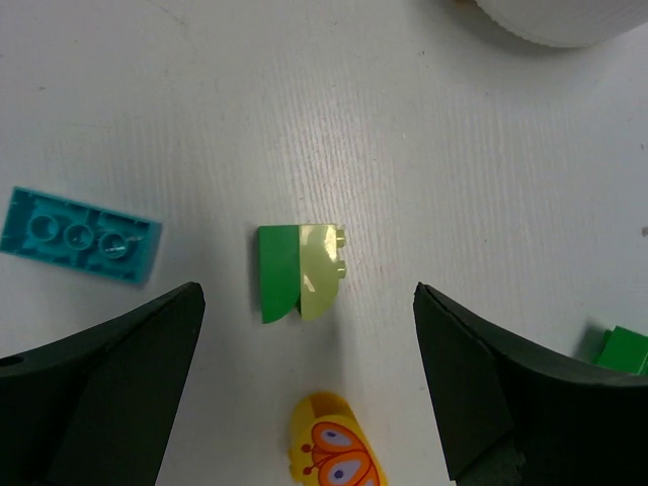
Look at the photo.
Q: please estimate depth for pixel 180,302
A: about 129 mm
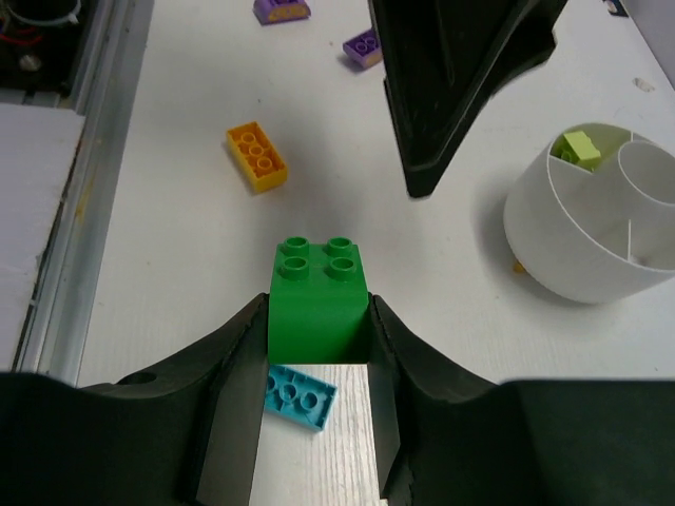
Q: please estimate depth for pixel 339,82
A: about 470 mm
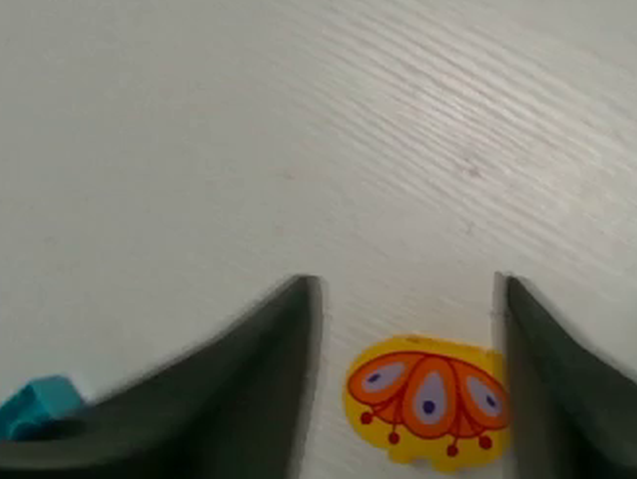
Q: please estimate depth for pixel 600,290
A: about 281 mm
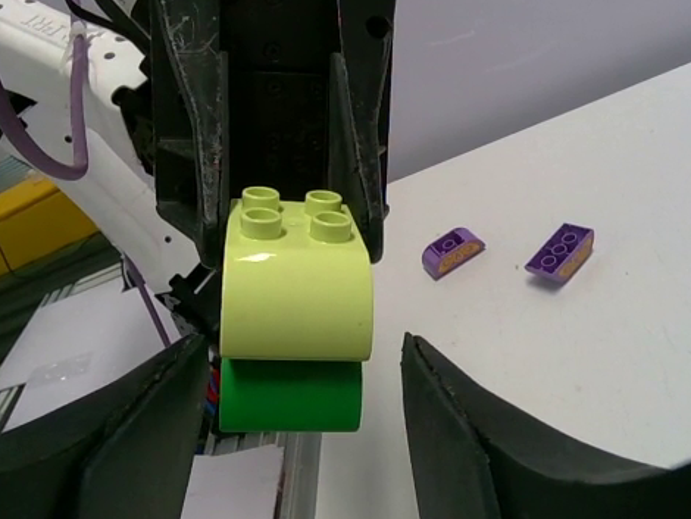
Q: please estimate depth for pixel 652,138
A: about 626 mm
